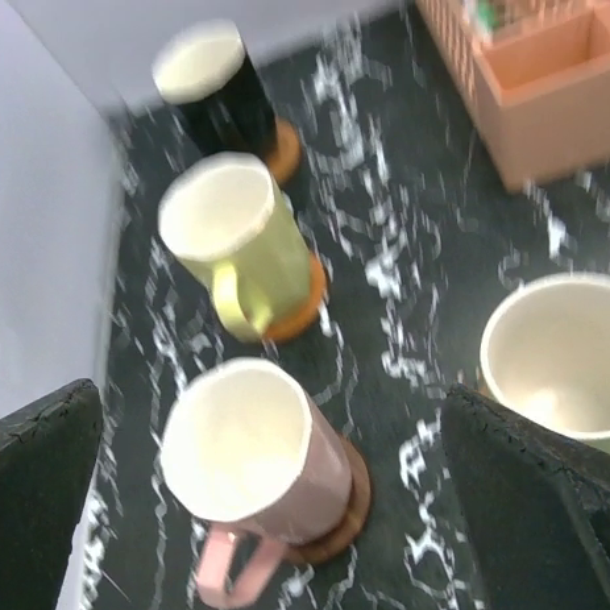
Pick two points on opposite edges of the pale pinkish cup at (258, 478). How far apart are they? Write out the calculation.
Physical size ≈ 11.7 cm
Endpoints: (224, 363), (282, 558)
Apparent size = sqrt((282 - 224)^2 + (558 - 363)^2) = 203 px
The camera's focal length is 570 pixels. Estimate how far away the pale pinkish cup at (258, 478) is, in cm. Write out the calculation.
Distance from the camera = focal length * physical size / apparent size = 570 * 11.7 / 203 = 32.9 cm
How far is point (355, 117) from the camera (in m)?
0.546
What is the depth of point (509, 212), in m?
0.431
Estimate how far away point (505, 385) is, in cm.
30.8
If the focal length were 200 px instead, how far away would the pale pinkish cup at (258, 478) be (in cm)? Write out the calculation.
Distance from the camera = focal length * physical size / apparent size = 200 * 11.7 / 203 = 11.5 cm
